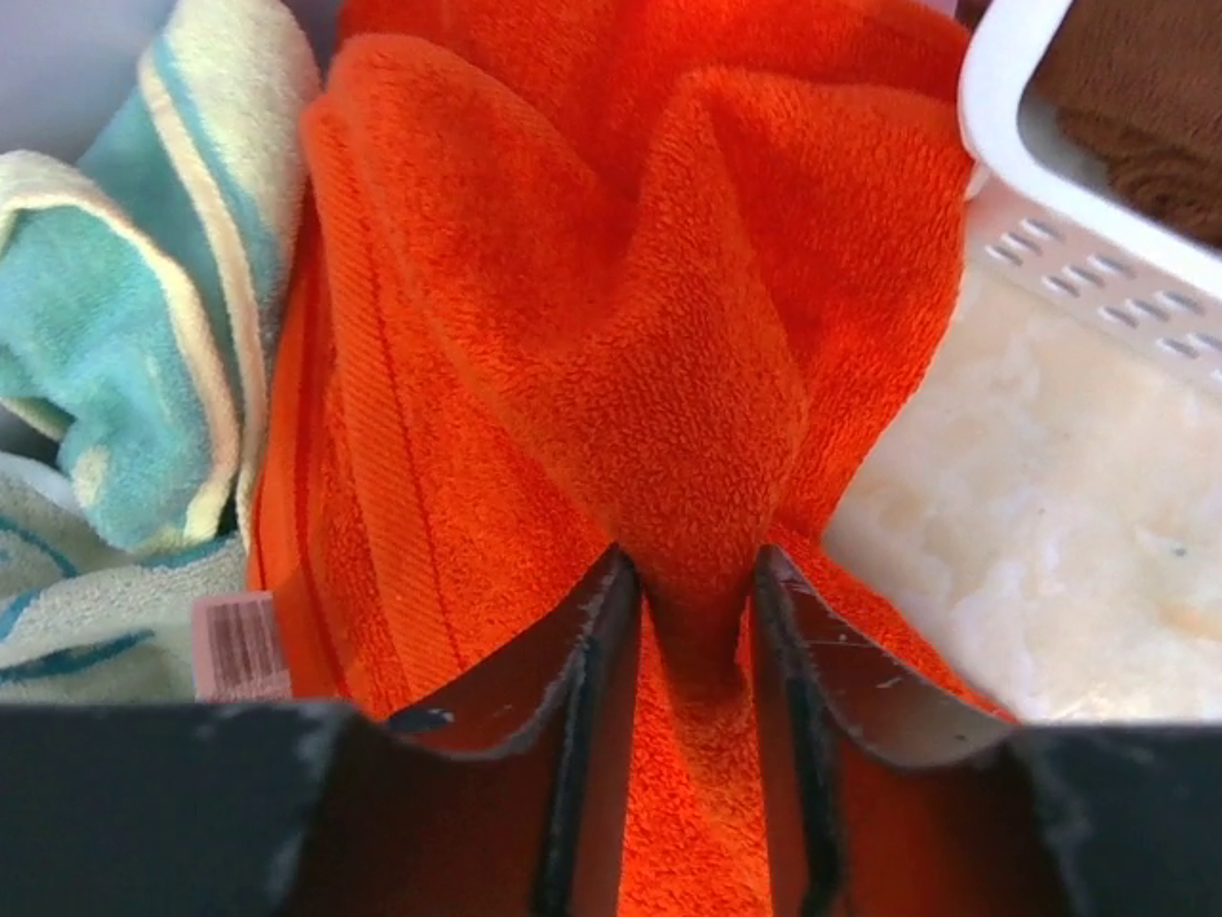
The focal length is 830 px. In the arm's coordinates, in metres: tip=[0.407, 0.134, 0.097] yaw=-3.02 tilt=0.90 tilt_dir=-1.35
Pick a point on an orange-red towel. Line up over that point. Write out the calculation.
Orange-red towel: at (631, 247)
Going straight down, the gripper lands at: (693, 565)
Offset right in the image: about -0.011 m
Offset up in the image: about 0.058 m
Image right, in the arm's axes = (cos(yaw), sin(yaw)) = (cos(-3.02), sin(-3.02)) = (-0.993, -0.121)
Image up, in the arm's axes = (-sin(yaw), cos(yaw)) = (0.121, -0.993)
Move = offset right * image right + offset up * image up = -0.011 * (-0.993, -0.121) + 0.058 * (0.121, -0.993) = (0.018, -0.056) m
New position = tip + move = (0.407, 0.134) + (0.018, -0.056) = (0.425, 0.078) m
Length of the move = sqrt(0.018^2 + (-0.056)^2) = 0.059 m
Lined up already (within 0.02 m)? 0.059 >= 0.02, so no
